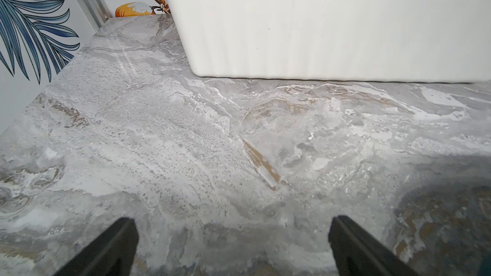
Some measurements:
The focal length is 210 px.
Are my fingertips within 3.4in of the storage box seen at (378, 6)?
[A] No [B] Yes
A
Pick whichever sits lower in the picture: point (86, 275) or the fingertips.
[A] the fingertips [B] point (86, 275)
B
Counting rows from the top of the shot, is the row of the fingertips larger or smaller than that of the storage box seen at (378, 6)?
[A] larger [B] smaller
A
